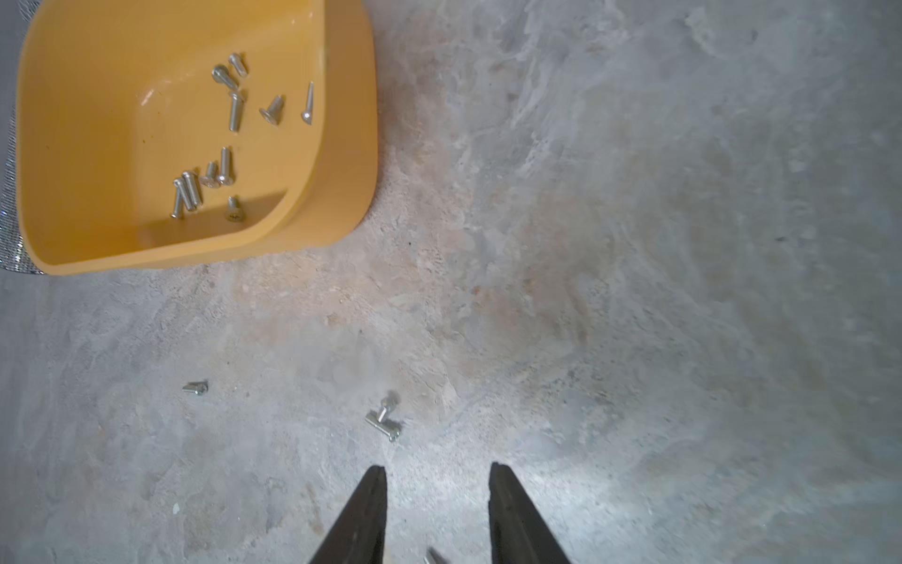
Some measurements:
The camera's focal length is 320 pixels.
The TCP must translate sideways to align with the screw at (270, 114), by 11.3 centimeters to the left.
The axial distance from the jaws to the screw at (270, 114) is 17.6 centimeters.
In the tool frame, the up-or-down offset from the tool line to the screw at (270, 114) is 9.6 centimeters up.
